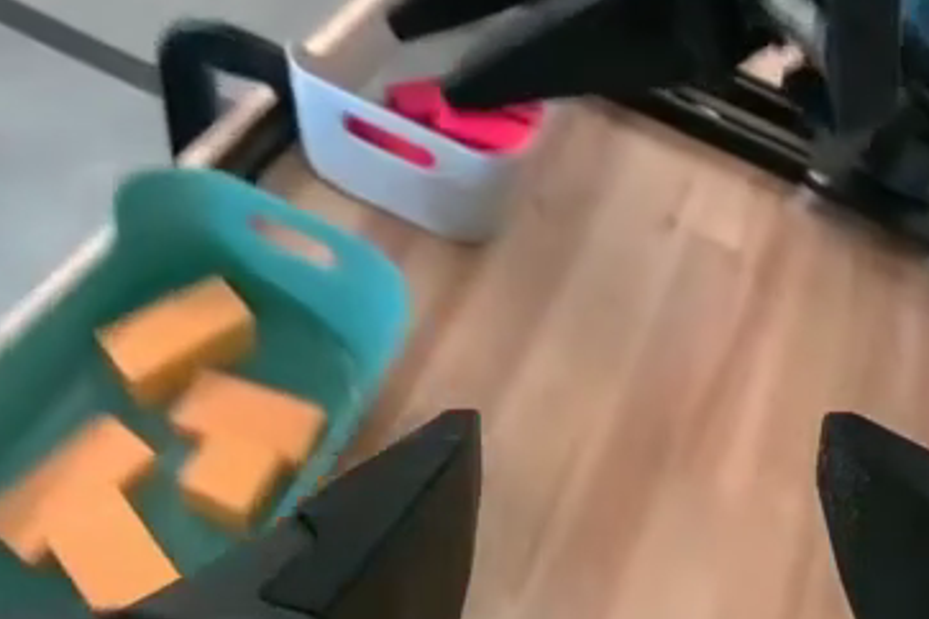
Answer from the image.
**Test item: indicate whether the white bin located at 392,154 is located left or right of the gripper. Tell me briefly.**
The white bin located at 392,154? left.

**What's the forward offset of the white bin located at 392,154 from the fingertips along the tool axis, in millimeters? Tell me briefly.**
Close to 355 mm.

